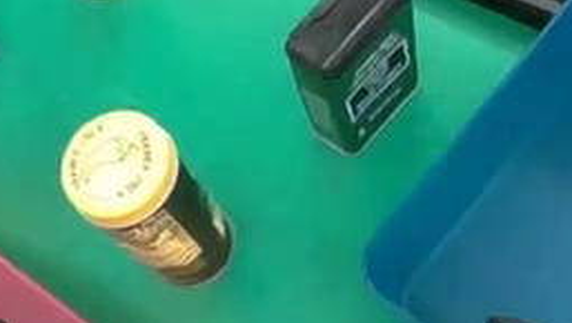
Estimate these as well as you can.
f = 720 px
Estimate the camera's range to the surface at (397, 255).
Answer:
About 33.7 centimeters.
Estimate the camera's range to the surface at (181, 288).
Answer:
About 38.8 centimeters.
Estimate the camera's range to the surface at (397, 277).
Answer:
About 35.1 centimeters.
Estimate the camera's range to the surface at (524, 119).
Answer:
About 36.4 centimeters.
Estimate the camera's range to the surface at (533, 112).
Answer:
About 37.1 centimeters.
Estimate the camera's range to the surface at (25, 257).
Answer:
About 41.7 centimeters.
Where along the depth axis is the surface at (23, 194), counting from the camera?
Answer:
About 43.7 centimeters.
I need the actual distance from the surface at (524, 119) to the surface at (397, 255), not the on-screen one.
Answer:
About 9.2 centimeters.
